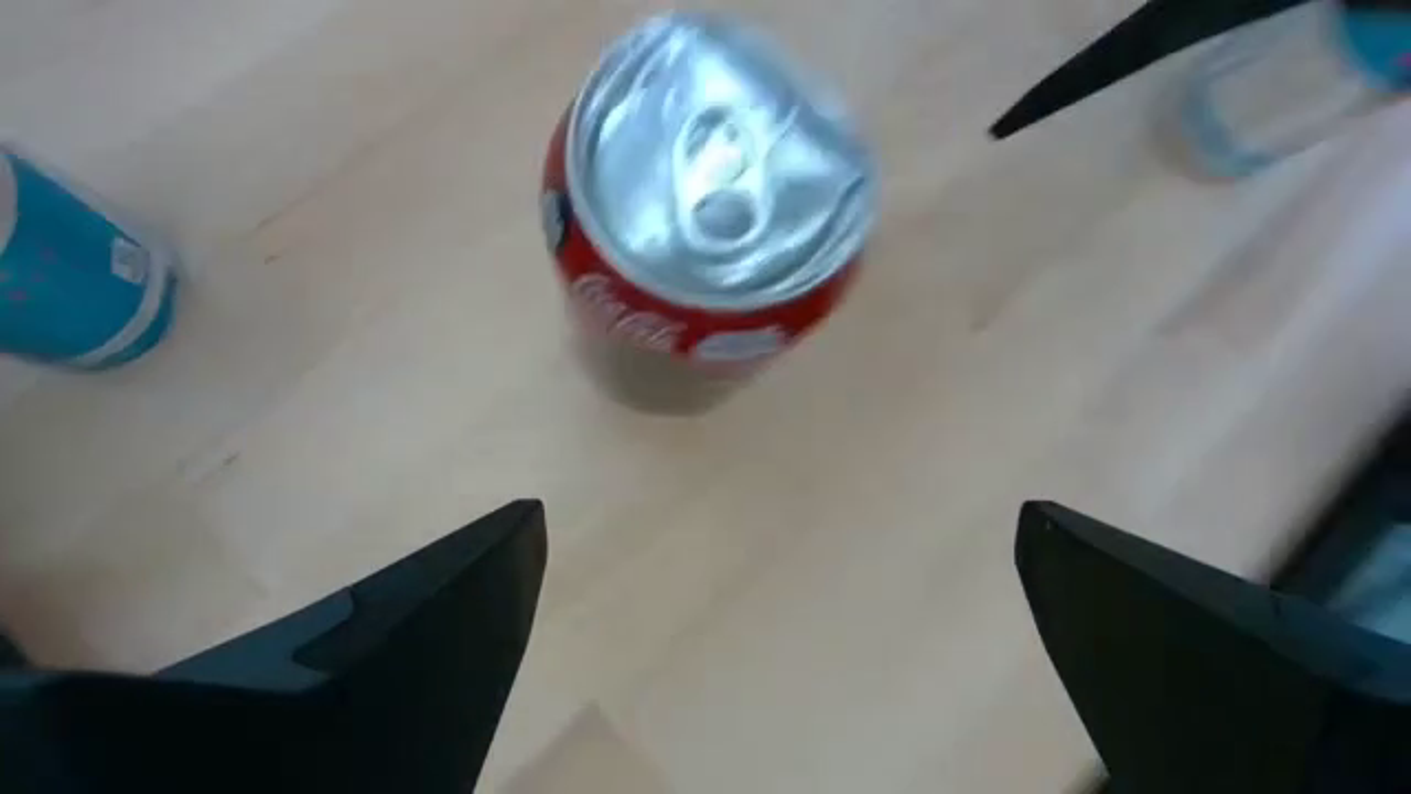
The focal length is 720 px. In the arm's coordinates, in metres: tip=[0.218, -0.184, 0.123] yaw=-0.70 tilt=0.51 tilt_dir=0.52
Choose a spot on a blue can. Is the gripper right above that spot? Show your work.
Blue can: pixel (80, 287)
Going straight down, the gripper lands at: (670, 512)
Error right in the image ≈ -0.162 m
Error up in the image ≈ 0.060 m
Image right, in the arm's axes = (cos(yaw), sin(yaw)) = (cos(-0.70), sin(-0.70)) = (0.765, -0.644)
Image up, in the arm's axes = (-sin(yaw), cos(yaw)) = (0.644, 0.765)
Move = error right · image right + error up · image up = -0.162 · (0.765, -0.644) + 0.060 · (0.644, 0.765) = (-0.085, 0.150) m
New position = tip + move = (0.218, -0.184) + (-0.085, 0.150) = (0.133, -0.034) m
Length of the move = √((-0.085)² + 0.150²) = 0.172 m
Lined up (within 0.02 m)? 0.172 ≥ 0.02, so no
